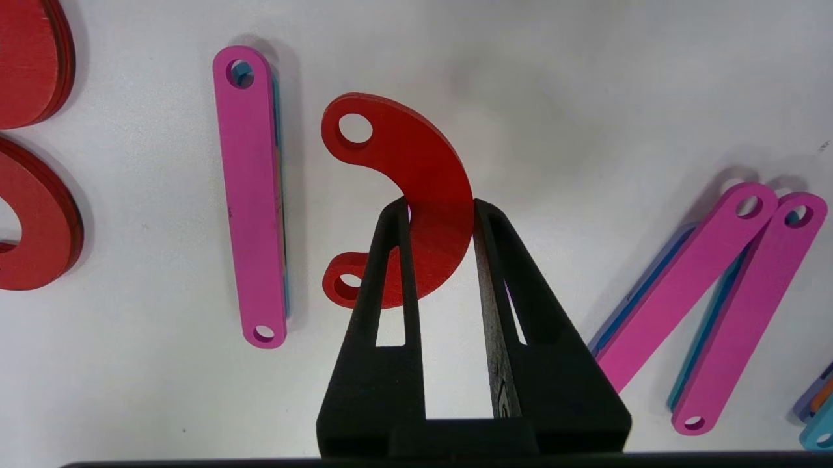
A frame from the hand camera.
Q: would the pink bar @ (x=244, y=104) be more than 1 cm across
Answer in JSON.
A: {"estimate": true}
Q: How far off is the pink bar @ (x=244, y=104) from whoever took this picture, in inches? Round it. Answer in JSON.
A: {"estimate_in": 6}
